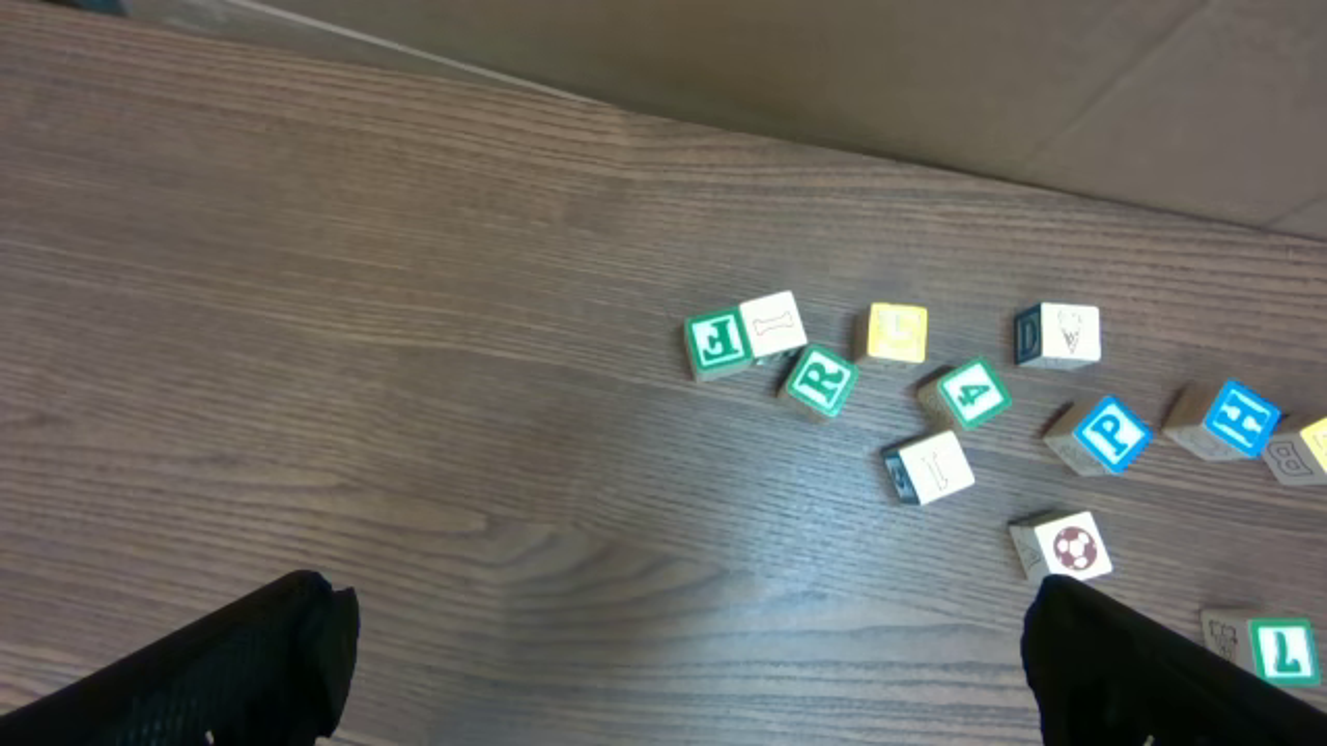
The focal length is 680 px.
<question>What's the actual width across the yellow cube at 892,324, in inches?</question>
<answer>Maybe 1.4 inches.</answer>
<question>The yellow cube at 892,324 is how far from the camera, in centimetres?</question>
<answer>The depth is 35.6 centimetres.</answer>
